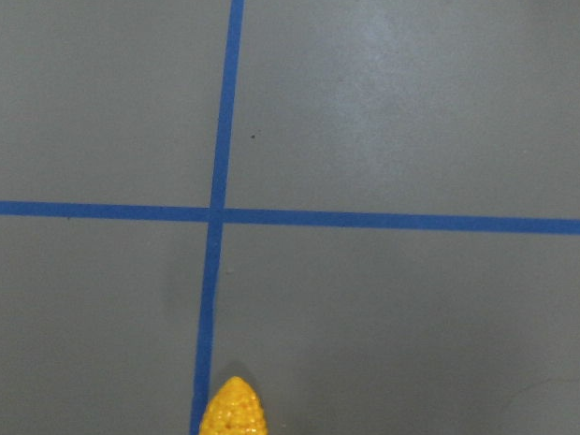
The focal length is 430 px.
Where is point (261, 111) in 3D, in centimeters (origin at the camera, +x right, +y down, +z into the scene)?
(-2.0, -7.4, 30.0)

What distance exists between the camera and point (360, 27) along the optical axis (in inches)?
12.13

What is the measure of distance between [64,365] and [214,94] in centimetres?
20.4

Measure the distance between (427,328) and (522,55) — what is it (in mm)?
196

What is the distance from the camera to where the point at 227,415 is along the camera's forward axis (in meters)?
0.23

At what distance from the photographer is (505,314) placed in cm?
25.8

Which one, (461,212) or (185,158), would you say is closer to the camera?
(461,212)

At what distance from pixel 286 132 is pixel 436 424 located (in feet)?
0.67

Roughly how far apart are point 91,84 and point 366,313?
0.25 m

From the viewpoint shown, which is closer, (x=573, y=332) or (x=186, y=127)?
(x=573, y=332)

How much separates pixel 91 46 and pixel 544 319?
0.36 meters

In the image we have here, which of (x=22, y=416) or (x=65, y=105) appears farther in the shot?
(x=65, y=105)

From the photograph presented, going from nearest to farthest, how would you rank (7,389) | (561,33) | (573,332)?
(573,332)
(7,389)
(561,33)

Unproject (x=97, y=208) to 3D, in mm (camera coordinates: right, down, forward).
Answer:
(-131, -6, 294)

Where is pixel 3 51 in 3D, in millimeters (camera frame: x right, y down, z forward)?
(-218, -126, 328)

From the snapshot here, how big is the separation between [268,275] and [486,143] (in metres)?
0.17

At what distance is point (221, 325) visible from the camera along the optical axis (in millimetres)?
271

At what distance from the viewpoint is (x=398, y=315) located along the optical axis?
263 millimetres

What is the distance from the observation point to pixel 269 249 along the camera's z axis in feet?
0.92

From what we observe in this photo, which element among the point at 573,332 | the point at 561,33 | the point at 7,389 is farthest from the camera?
the point at 561,33

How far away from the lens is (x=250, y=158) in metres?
0.29

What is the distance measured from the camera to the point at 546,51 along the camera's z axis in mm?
292

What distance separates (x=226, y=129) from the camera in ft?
0.98
